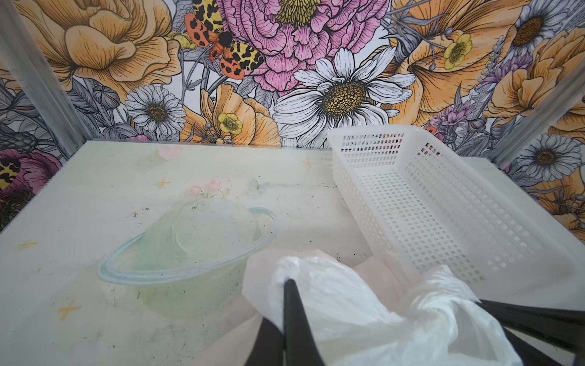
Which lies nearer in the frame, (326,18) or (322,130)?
(326,18)

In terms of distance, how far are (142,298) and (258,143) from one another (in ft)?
1.290

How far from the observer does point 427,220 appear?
17.02 inches

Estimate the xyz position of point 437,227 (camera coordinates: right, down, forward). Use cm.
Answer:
(31.4, 9.8, 42.2)

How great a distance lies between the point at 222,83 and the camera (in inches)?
18.00

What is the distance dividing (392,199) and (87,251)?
567 mm

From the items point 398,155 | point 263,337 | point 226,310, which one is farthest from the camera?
point 398,155

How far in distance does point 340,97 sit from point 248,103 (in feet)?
0.734

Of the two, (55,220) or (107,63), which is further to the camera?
(107,63)

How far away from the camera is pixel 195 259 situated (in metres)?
0.328

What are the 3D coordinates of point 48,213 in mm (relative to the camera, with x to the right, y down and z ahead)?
(-401, 60, 349)

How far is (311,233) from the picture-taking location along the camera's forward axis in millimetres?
383

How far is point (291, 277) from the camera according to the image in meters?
0.099

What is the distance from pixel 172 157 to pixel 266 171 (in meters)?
0.219

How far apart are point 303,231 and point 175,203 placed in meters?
0.247

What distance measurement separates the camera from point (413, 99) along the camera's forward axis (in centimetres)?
52.1

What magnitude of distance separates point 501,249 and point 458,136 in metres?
0.379

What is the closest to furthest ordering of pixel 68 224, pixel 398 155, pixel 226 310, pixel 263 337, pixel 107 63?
pixel 263 337 < pixel 226 310 < pixel 68 224 < pixel 107 63 < pixel 398 155

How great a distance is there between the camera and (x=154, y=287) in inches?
11.60

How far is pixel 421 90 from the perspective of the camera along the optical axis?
1.661 ft

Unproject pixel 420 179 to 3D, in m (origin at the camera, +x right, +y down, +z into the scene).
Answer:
(0.317, 0.006, 0.480)

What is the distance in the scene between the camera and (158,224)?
14.20 inches

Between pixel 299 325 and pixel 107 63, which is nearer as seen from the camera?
pixel 299 325
